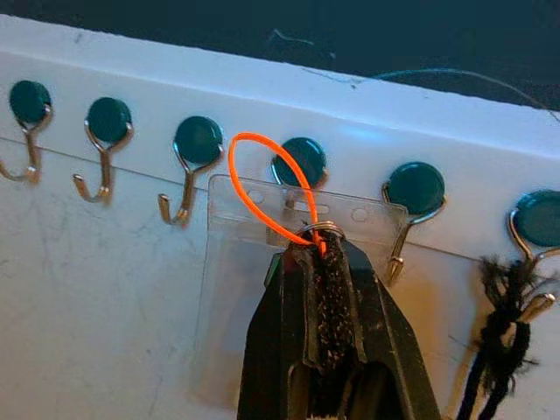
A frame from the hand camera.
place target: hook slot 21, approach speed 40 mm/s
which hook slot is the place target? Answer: The place target is hook slot 21.
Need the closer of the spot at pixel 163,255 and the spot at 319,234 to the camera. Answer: spot at 319,234
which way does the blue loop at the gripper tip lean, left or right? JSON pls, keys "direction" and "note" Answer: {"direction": "left", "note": "the loop is orange, not blue"}
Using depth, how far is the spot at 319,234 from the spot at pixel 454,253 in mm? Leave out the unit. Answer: 70
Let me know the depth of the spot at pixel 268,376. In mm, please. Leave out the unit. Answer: 64
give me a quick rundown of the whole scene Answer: A row of metal hooks on round teal magnets runs across a white surface, with a dark area behind the top edge. A black gripper reaches in from the bottom with a thin orange loop at its tip, in front of a clear plastic sleeve. Frayed black cord hangs at the hook on the far right.
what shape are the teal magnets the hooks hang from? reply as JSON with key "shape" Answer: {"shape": "round disc"}
